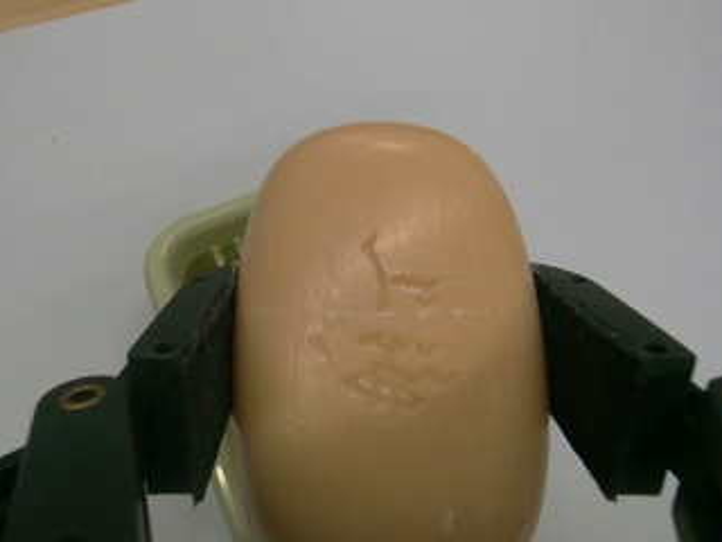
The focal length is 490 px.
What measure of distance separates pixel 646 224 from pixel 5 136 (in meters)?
0.290

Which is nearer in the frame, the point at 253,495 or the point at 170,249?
the point at 253,495

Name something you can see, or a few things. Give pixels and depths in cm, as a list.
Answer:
- pale yellow-green soap dish (181,251): 16.4 cm

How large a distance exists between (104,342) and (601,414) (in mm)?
164

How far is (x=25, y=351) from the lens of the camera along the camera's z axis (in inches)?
6.74

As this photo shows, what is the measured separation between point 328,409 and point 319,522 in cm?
1.6

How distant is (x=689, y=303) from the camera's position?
200mm

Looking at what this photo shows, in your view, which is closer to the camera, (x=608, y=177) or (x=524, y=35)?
(x=608, y=177)

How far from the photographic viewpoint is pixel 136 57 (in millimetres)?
244

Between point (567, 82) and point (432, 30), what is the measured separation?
76 mm

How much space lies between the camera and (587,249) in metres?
0.208

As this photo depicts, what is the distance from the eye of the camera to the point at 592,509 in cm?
16.2

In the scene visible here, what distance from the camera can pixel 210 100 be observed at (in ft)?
0.765

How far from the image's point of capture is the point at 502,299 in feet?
0.272

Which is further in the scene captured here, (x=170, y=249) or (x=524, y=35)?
(x=524, y=35)

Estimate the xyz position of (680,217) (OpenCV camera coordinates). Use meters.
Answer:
(0.138, -0.023, 0.220)

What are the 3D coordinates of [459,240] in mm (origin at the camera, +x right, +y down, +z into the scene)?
(17, -5, 84)

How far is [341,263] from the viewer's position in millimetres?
81
